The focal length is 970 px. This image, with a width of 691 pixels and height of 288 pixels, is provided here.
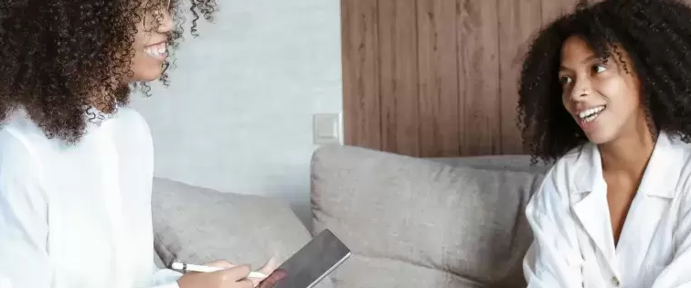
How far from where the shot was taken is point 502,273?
1.93 meters

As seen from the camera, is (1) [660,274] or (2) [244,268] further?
(1) [660,274]

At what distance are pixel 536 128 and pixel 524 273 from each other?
28 cm

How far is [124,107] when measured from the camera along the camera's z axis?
141cm

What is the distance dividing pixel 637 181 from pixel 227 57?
136cm

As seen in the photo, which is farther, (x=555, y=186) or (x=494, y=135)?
(x=494, y=135)

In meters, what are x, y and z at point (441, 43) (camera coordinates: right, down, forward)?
(0.24, -0.25, 2.44)

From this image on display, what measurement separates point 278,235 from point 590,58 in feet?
2.52

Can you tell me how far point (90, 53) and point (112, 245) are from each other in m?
0.25

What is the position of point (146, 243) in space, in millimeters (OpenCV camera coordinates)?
(-271, 137, 1368)

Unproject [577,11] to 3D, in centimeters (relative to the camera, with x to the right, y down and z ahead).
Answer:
(42, -24, 174)

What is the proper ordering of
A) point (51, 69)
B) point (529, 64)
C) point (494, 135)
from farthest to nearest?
1. point (494, 135)
2. point (529, 64)
3. point (51, 69)

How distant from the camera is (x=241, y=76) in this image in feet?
8.84

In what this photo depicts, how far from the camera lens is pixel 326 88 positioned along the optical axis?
8.50 ft

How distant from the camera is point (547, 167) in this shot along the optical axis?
79.5 inches

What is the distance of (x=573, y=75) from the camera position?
1670 millimetres

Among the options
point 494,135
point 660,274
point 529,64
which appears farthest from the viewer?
point 494,135

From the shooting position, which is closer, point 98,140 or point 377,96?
point 98,140

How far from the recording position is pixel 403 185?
6.80 feet

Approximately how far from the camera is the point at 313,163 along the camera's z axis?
7.19ft

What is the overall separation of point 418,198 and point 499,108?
0.45 meters

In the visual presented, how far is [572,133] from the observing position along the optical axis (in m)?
1.82

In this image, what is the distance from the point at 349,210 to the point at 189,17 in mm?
951
